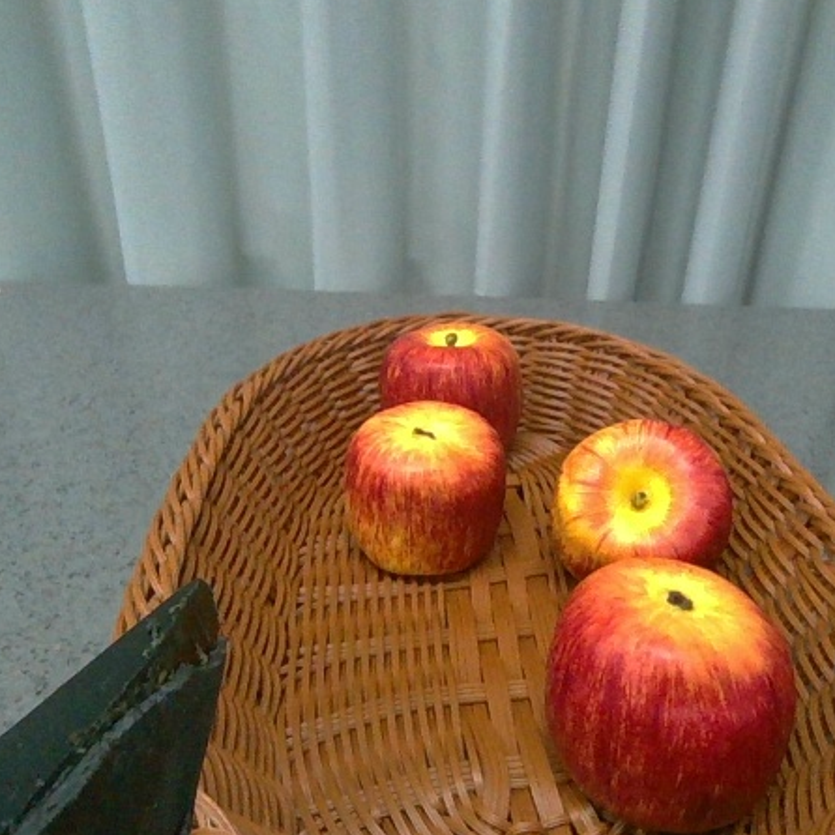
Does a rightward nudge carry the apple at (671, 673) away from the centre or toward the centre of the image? away from the centre
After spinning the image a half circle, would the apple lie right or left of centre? left
